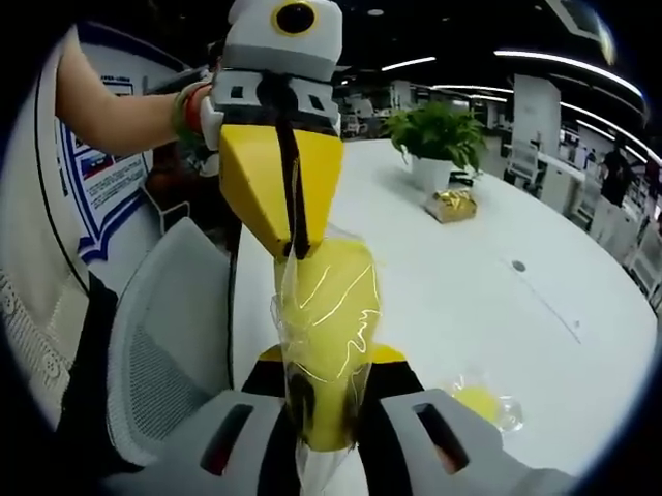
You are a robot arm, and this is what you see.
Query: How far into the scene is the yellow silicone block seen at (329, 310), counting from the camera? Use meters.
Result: Roughly 0.071 meters.
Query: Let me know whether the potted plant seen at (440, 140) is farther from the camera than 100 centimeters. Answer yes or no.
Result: No.
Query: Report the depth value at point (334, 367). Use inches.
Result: Roughly 2.5 inches.
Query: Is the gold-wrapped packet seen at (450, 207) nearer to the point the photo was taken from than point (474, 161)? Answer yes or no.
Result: Yes.
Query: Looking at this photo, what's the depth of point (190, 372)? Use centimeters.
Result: Roughly 21.8 centimeters.
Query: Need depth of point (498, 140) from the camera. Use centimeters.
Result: Roughly 350.7 centimeters.
